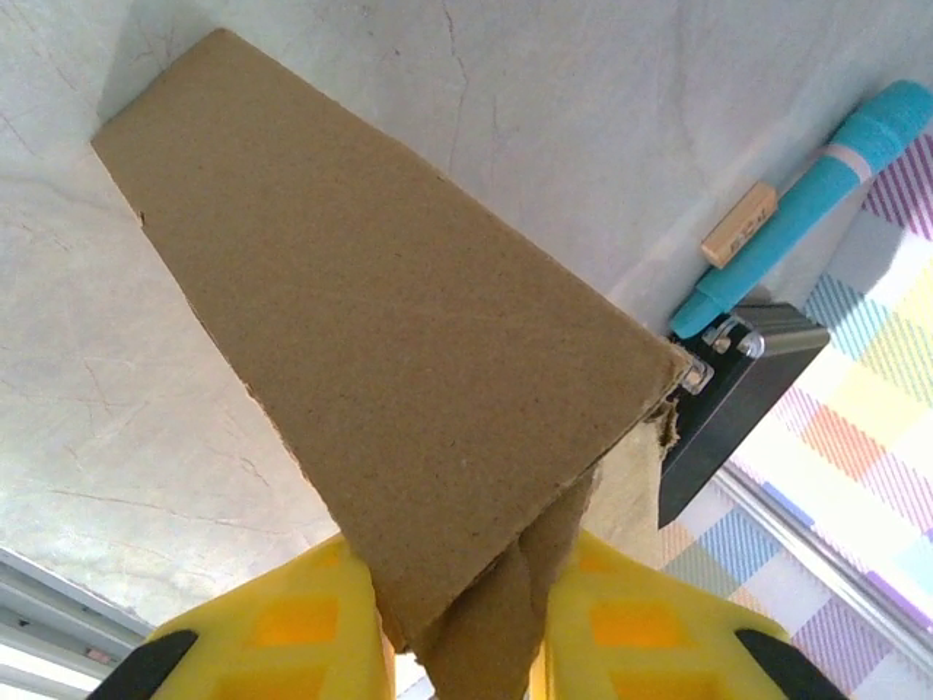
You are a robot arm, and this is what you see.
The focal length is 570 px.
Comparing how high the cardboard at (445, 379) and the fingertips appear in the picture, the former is higher.
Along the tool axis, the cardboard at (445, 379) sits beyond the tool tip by 9 mm.
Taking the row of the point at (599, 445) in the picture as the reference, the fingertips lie below it.
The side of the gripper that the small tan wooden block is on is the right.
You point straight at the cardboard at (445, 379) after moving 3 mm to the left and 30 mm up.
